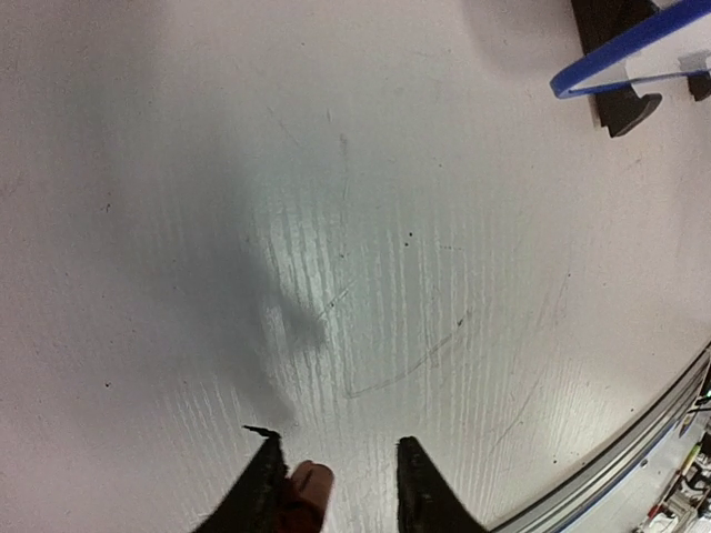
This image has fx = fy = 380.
Taking 5 cm as the threshold, is the surface at (143, 280) beyond it from the camera?
Answer: Yep.
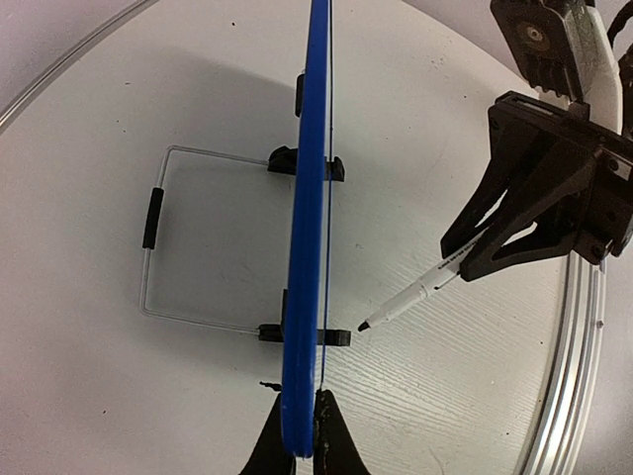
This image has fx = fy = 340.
Taking 100 cm as the threshold, is the surface at (471, 131) beyond it from the camera?
Answer: Nope.
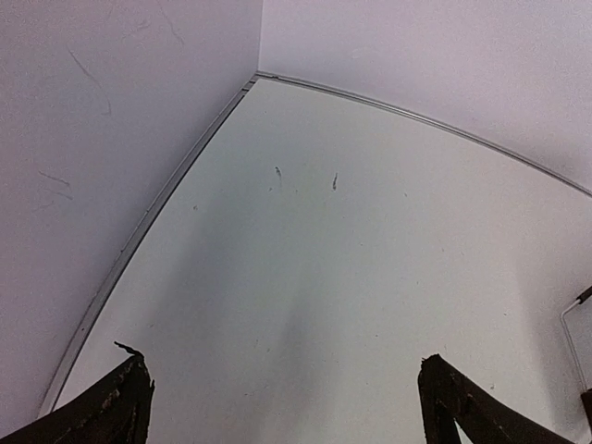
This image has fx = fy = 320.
Taking 80 cm as the threshold, is the surface at (360, 160) beyond it from the camera?
Answer: Nope.
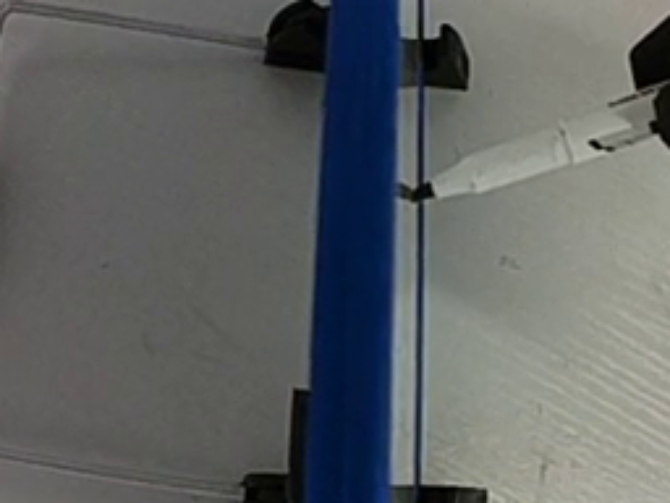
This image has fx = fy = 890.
Taking 13 cm as the threshold, is the surface at (147, 17) beyond it from the camera?
Answer: Yep.
